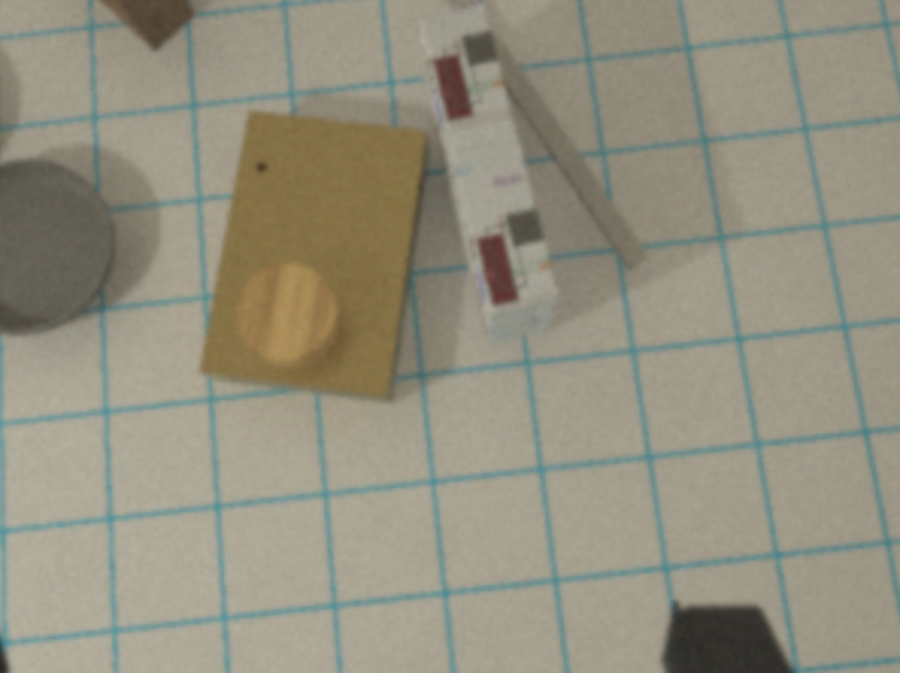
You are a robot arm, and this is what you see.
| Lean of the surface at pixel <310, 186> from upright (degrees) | 90° |
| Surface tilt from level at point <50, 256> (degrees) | 0° |
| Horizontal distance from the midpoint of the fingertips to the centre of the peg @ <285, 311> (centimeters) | 11.3 cm |
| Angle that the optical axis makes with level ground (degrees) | 77° |
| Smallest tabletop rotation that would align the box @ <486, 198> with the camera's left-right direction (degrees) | 77° |
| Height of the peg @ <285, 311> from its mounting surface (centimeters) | 1.6 cm |
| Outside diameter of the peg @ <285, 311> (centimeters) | 4.0 cm |
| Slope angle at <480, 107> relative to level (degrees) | 0° |
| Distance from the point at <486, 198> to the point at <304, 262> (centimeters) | 8.7 cm |
